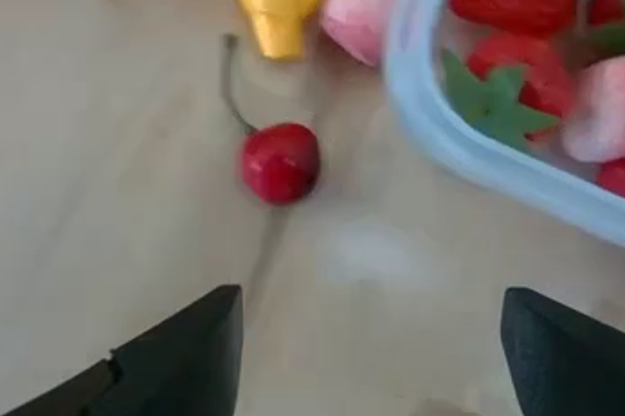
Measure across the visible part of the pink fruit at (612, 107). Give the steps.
True size ≈ 2.7 cm
Endpoints: (601, 61), (624, 155)
Size in the image = √((624 − 601)² + (155 − 61)²) = 97 px
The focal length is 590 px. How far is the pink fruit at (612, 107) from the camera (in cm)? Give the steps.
Distance from the camera = focal length × true size ÷ size in the image = 590 × 2.7 ÷ 97 = 16.4 cm
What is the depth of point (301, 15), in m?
0.165
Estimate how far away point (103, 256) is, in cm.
16.6
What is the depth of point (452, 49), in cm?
18.0
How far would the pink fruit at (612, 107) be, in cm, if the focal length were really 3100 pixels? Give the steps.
Distance from the camera = focal length × true size ÷ size in the image = 3100 × 2.7 ÷ 97 = 86.3 cm
